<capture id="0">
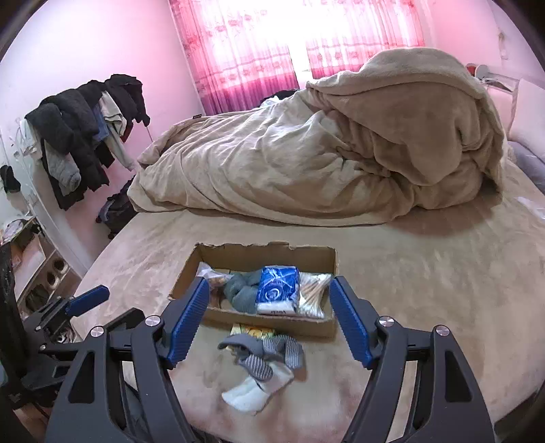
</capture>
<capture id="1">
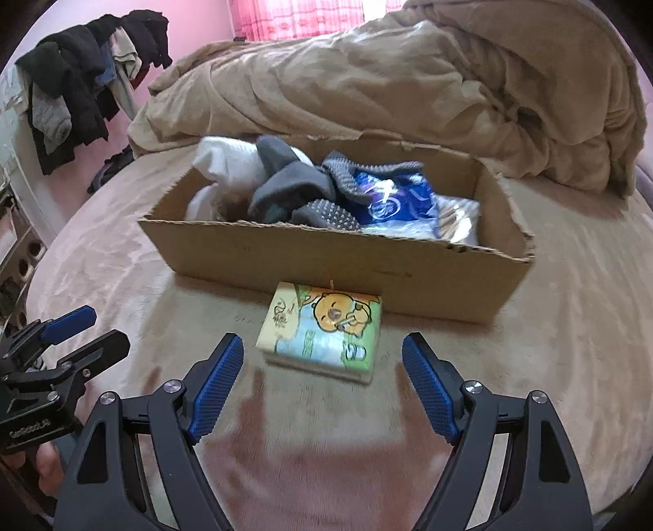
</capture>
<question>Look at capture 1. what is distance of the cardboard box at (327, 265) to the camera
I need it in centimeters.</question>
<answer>From the lens, the cardboard box at (327, 265) is about 13.2 cm away.</answer>
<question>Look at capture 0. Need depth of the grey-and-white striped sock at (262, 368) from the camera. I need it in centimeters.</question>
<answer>Along the camera's viewing axis, the grey-and-white striped sock at (262, 368) is 17.8 cm out.</answer>
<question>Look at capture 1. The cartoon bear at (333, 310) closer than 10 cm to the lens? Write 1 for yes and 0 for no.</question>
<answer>0</answer>
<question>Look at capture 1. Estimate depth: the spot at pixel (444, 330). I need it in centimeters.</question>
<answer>The spot at pixel (444, 330) sits 14.9 cm from the camera.</answer>
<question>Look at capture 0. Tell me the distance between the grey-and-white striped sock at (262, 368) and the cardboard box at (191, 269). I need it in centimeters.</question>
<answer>Going straight from the grey-and-white striped sock at (262, 368) to the cardboard box at (191, 269) covers 23.4 cm.</answer>
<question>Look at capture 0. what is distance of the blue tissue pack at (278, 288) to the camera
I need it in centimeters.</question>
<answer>From where the picture was taken, the blue tissue pack at (278, 288) is about 28.4 cm away.</answer>
